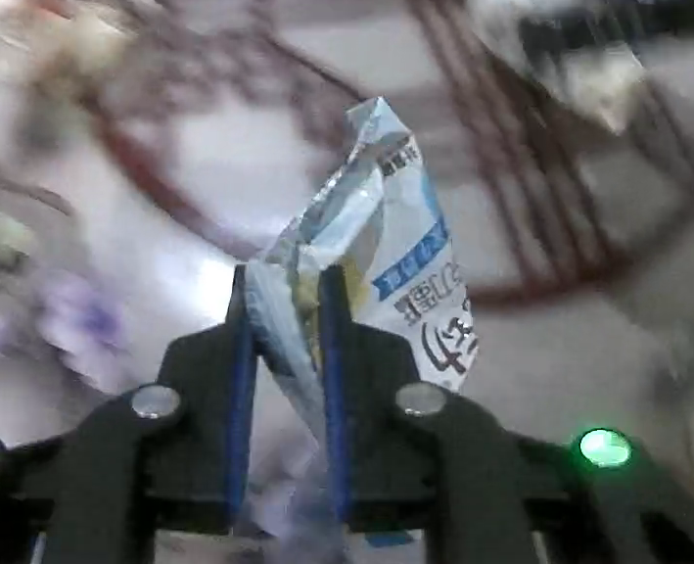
range offset the point at 83,60 behind the crumpled silver-and-blue snack wrapper seen at 365,242: 0.106 m
range offset the point at 680,172 behind the point at 69,56: 0.038 m
range offset the point at 455,226 behind the point at 71,370: 0.035 m
